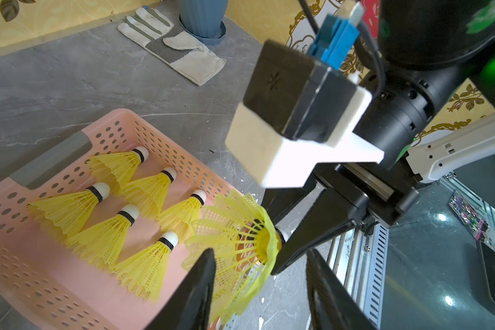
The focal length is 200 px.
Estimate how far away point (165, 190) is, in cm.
31.6
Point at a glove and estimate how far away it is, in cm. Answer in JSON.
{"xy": [163, 38], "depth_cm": 51.1}
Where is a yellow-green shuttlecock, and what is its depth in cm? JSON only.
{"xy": [141, 270], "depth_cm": 24.9}
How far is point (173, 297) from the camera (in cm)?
6.5
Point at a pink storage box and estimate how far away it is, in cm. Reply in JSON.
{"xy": [65, 295], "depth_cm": 23.6}
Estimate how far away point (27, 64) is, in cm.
36.1
